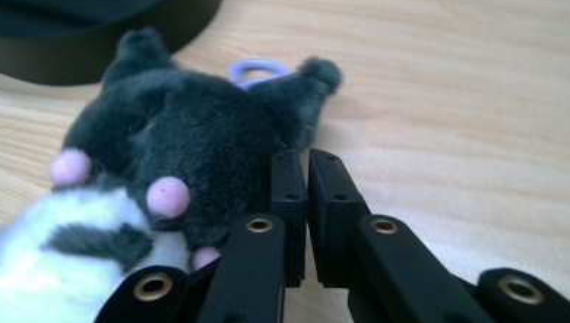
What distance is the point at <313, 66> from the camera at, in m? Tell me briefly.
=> Around 0.128 meters.
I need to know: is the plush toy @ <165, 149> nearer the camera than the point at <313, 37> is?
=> yes
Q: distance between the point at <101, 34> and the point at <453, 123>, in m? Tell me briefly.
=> Around 0.165 meters, point to point.
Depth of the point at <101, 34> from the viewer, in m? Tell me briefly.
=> Maybe 0.144 meters.
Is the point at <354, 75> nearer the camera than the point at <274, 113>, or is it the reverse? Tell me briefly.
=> The point at <274, 113> is closer to the camera.
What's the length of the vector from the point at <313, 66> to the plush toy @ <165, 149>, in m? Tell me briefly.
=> I'd say 0.067 meters.
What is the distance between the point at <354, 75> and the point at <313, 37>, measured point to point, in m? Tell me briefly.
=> About 0.037 meters.
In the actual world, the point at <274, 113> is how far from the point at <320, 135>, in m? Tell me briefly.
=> Just about 0.037 meters.
